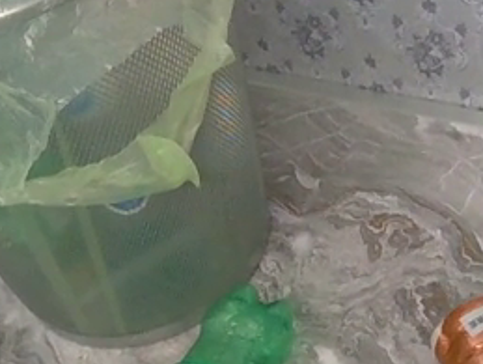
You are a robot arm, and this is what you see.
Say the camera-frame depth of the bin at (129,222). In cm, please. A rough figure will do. Roughly 43 cm from the viewpoint.
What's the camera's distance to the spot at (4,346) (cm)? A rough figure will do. It's 56 cm away.
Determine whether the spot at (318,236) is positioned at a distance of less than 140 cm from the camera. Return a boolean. true
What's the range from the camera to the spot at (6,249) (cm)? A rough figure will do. The spot at (6,249) sits about 46 cm away.
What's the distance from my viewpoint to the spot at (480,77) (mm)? 632 mm, roughly.
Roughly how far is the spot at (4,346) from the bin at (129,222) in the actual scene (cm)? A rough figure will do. The distance is about 20 cm.
